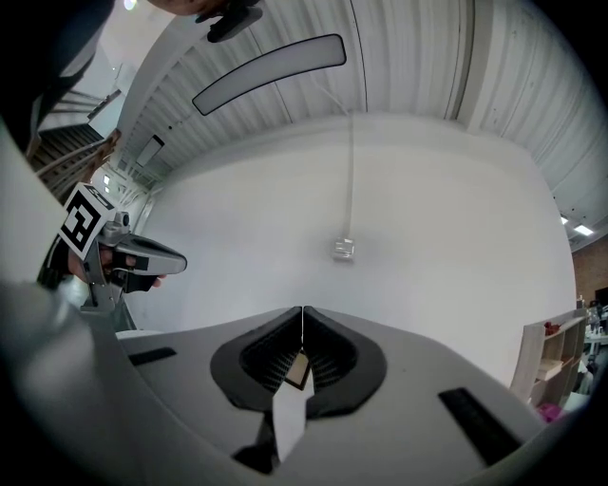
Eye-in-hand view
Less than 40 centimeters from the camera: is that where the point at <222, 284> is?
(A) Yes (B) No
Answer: B
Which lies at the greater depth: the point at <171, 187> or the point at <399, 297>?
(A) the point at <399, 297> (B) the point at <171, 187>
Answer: B
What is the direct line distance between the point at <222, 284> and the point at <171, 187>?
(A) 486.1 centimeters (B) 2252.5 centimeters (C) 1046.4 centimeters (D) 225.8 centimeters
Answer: D
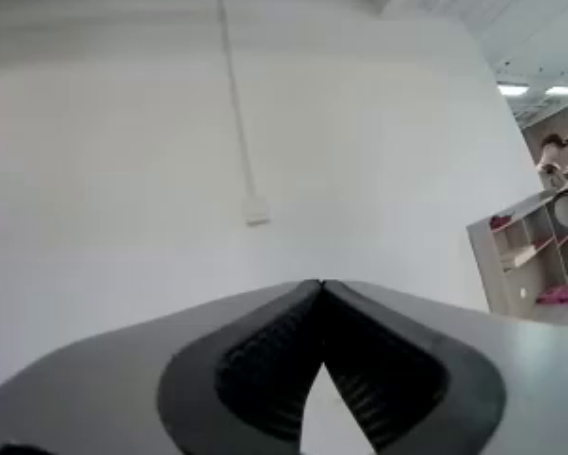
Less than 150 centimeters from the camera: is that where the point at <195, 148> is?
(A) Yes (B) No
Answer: A
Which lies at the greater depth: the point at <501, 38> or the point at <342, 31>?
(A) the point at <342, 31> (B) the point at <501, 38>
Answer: B
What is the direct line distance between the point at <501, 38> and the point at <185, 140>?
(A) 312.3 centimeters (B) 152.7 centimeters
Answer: A
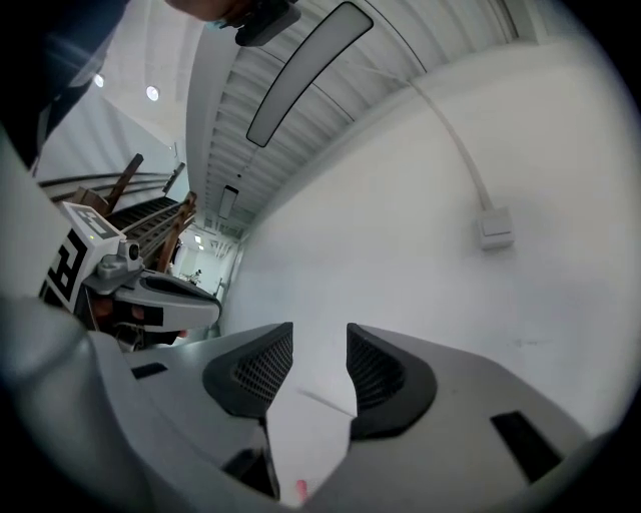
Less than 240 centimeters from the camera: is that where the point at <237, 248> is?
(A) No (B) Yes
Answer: A
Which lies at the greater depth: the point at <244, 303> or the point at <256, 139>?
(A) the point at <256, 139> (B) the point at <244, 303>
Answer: B
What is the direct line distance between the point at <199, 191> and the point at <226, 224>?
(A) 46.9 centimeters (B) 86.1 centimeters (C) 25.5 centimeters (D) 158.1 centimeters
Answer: D
